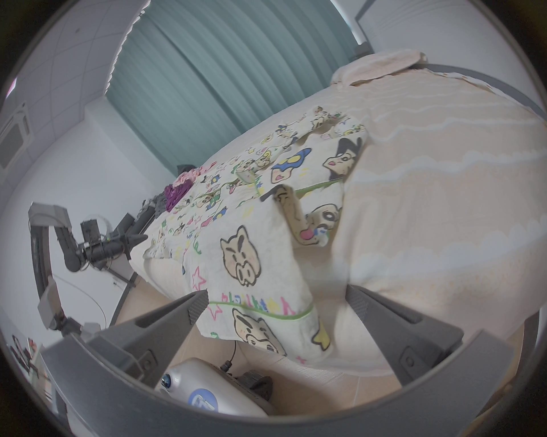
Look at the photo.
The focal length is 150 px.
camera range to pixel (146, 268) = 36.3cm
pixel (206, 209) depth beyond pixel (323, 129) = 5.8cm
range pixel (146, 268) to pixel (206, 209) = 32.4cm
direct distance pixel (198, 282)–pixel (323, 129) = 30.1cm
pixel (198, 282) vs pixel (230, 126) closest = Pixel (198, 282)
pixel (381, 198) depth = 9.5cm
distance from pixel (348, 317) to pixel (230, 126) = 200.4cm
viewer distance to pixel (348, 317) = 6.6cm
